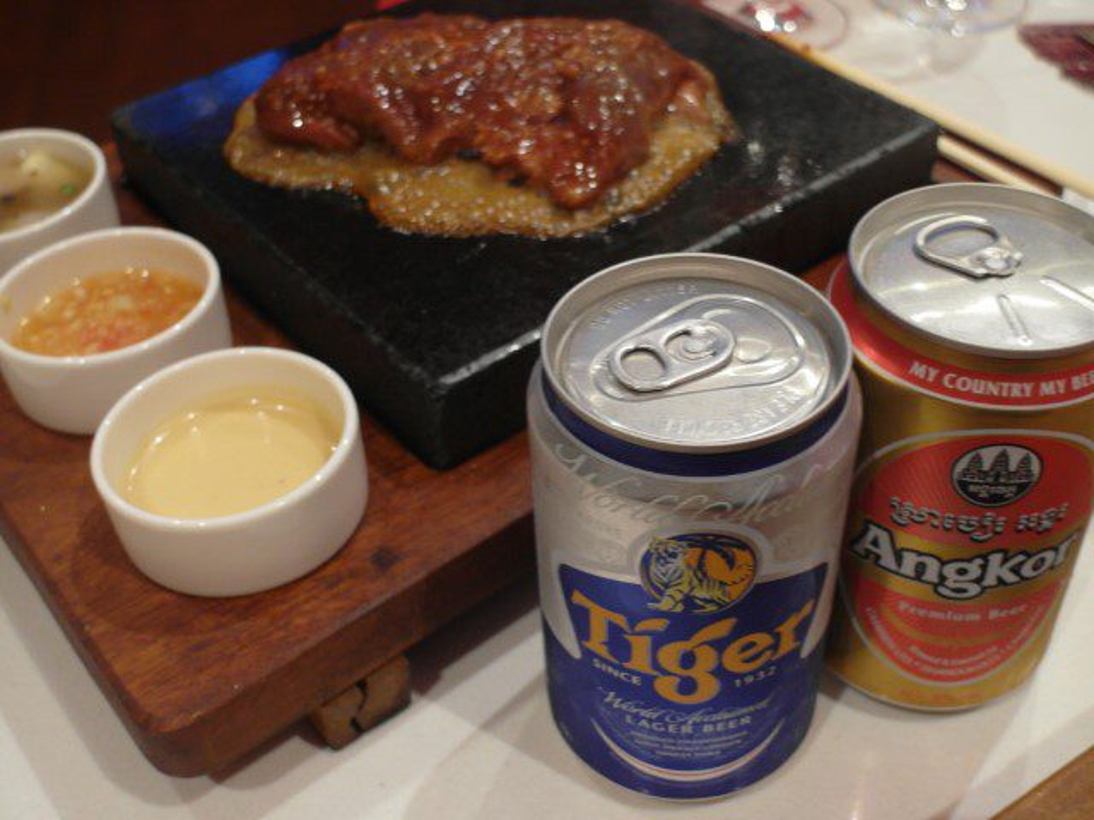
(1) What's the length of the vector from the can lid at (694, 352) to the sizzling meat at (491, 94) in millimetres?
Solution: Around 168 millimetres
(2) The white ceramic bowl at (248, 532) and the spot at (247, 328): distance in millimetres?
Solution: Around 113 millimetres
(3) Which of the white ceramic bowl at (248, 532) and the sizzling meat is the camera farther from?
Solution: The sizzling meat
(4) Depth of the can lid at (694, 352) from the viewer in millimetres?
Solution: Around 356 millimetres
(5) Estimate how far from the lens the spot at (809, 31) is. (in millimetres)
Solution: Around 674 millimetres
